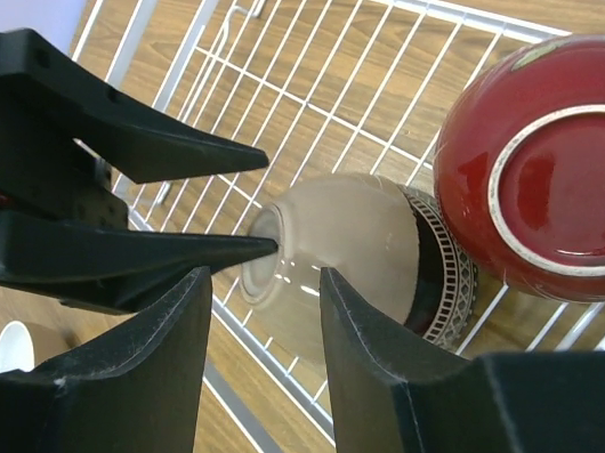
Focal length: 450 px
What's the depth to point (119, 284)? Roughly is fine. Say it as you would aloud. Twenty centimetres
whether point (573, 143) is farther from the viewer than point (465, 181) No
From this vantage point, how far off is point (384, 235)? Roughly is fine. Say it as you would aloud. Twenty-one centimetres
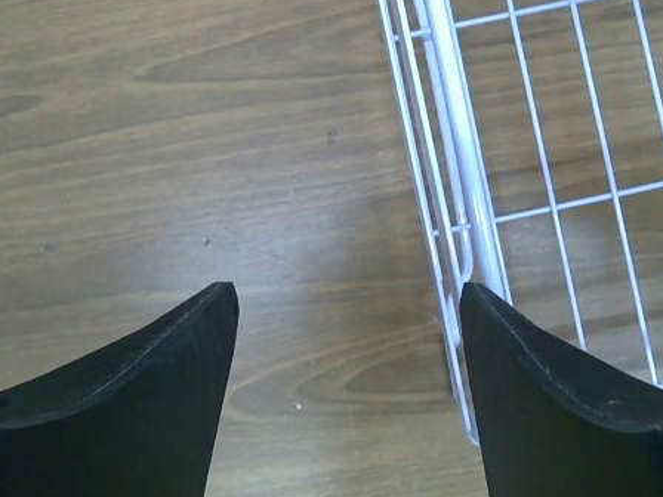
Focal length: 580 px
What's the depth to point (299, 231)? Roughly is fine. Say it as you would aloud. Twenty-nine centimetres
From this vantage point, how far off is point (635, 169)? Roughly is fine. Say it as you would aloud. Twenty-eight centimetres
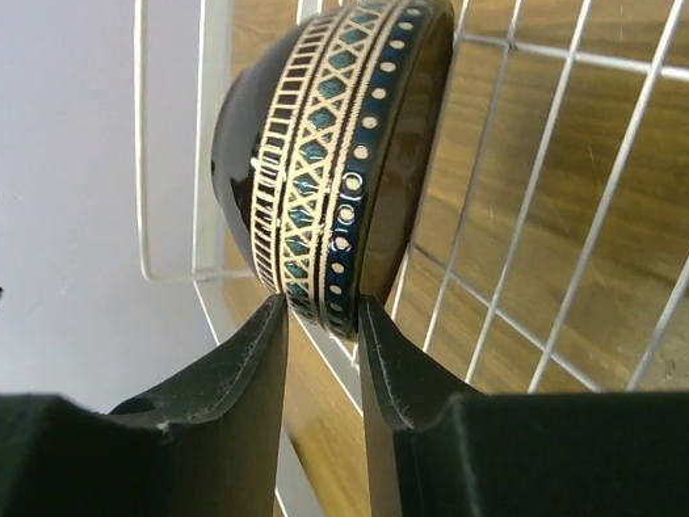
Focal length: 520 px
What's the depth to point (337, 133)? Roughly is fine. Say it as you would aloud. Twelve centimetres
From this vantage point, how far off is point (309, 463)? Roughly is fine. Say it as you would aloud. Forty-eight centimetres
